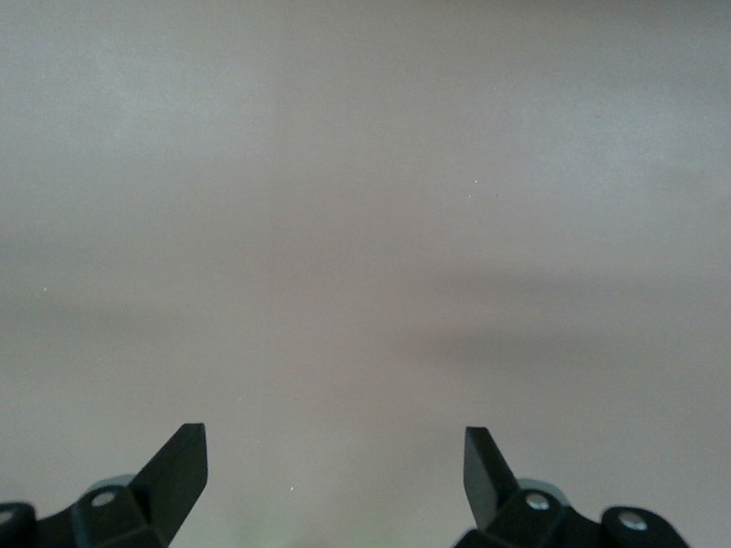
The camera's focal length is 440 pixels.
1. Camera-wise, pixel [87, 528] or pixel [540, 356], which is closer?
pixel [87, 528]
2. If you measured straight from pixel [540, 356] to pixel [87, 528] with a ruler, what would you get, in centimeters? Roughly is fine.
58
3. What distance is pixel [378, 252] from the camera at, in centimeters? Roughly is fine.
55
4. Give me the depth of pixel [22, 72]. I need it in centimeters. Roughly is fine.
49
5. Estimate depth: pixel [342, 306]. I need it in centimeters. Roughly is fine.
57
6. So how far away from us is pixel [54, 226] in this picture, in centimeters? Roughly is fine.
53
